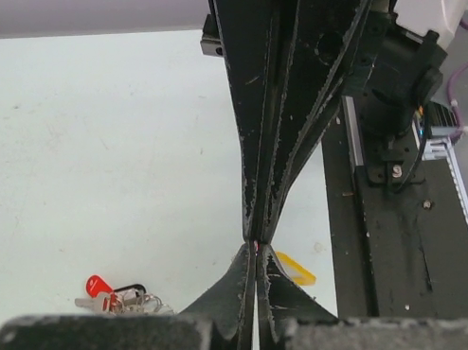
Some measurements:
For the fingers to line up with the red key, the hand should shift 18.0 centimeters left.
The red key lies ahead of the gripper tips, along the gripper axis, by 11.6 centimeters.
